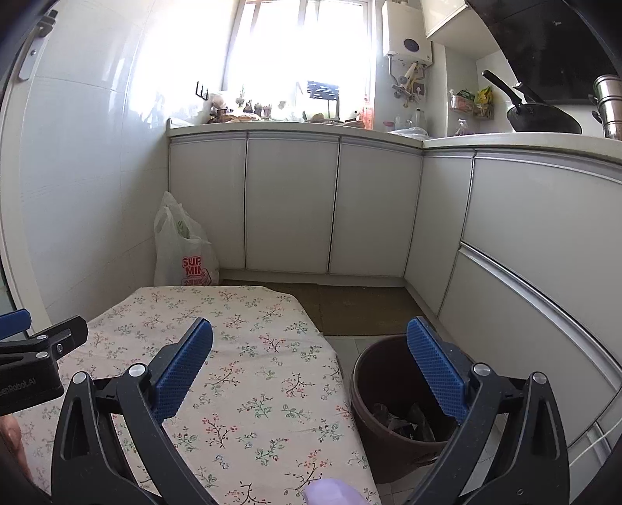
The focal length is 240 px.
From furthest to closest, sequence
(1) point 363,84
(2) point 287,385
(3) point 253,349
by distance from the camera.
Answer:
(1) point 363,84 → (3) point 253,349 → (2) point 287,385

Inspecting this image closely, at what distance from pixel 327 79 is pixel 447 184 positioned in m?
1.189

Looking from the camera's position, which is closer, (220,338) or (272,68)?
(220,338)

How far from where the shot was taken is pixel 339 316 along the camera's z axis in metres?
0.985

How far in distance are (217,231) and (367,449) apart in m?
1.044

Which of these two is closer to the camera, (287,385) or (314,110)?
(287,385)

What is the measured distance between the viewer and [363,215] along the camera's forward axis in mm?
1078

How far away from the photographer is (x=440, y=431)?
352 millimetres

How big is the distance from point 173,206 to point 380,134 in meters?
0.952

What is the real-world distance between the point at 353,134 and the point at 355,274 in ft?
2.179

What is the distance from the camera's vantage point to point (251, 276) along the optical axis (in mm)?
1169

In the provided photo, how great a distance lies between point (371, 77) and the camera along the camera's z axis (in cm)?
132.2

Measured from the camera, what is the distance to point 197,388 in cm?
31.4

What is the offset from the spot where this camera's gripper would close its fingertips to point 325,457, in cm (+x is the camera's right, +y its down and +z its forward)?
(1.7, 23.1, 10.0)

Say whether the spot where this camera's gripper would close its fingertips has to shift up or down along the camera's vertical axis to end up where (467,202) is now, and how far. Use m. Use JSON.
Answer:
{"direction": "up", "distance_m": 0.209}

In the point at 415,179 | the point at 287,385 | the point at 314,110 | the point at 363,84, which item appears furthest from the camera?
the point at 363,84

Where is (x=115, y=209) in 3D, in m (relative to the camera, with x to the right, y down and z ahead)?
(-0.692, -0.154, 0.627)

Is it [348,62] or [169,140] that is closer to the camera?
[169,140]

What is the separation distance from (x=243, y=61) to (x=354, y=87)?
857mm

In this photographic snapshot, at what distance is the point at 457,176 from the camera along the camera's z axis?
732 mm

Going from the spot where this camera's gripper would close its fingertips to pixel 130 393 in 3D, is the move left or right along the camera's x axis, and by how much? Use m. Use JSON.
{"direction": "left", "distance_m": 0.057}

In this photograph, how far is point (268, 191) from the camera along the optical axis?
102.3cm

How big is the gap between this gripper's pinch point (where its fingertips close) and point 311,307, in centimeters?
93.2

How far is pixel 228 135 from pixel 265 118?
0.637 meters

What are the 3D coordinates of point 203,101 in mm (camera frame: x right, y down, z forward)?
(-673, -948, 1169)

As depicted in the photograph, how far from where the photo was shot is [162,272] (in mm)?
882

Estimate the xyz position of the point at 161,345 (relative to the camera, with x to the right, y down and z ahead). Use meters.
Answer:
(-0.302, 0.184, 0.388)
